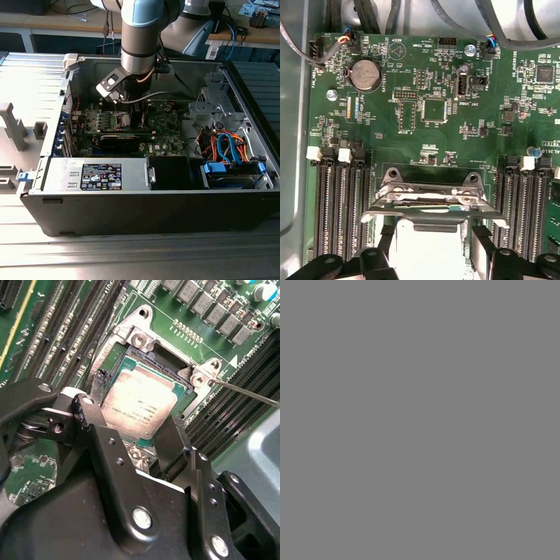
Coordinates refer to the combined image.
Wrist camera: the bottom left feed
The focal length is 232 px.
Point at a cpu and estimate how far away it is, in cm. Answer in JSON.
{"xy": [136, 396], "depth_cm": 14.5}
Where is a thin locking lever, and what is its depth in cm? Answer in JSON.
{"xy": [259, 396], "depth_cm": 11.3}
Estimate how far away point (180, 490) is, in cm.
9.1
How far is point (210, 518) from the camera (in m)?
0.08
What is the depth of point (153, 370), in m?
0.14
